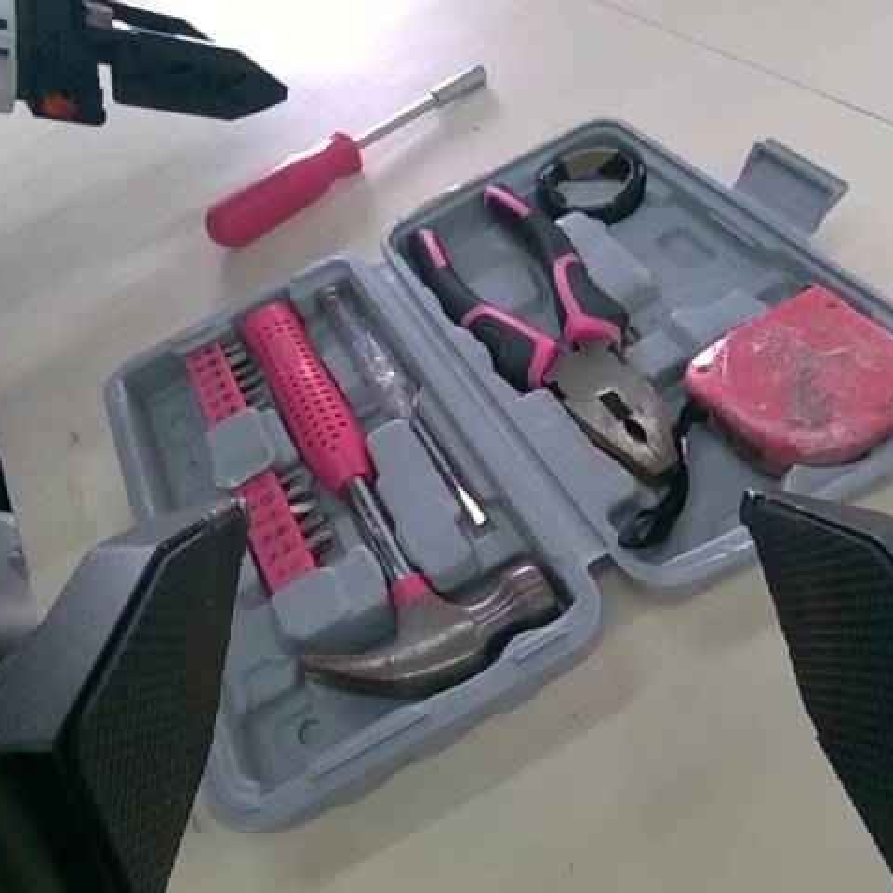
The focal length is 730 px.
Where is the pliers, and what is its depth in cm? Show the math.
Pixel: (603, 391)
Endpoints: (507, 380), (611, 299)
Size in pixels = √((611 − 507)² + (380 − 299)²) = 132 px
True size ≈ 4.7 cm
Depth = focal length × true size ÷ size in pixels = 730 × 4.7 ÷ 132 = 26.0 cm
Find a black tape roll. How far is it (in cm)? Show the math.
Pixel: (603, 162)
Endpoints: (538, 185), (644, 185)
Size in pixels = 644 − 538 = 106 px
True size ≈ 4.3 cm
Depth = focal length × true size ÷ size in pixels = 730 × 4.3 ÷ 106 = 29.6 cm
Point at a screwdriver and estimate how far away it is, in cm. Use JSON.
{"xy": [261, 205], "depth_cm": 36.4}
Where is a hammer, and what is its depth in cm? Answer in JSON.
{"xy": [447, 642], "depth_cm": 20.2}
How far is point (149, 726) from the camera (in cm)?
6.8
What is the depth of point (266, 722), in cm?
21.2
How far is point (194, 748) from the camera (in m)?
0.08
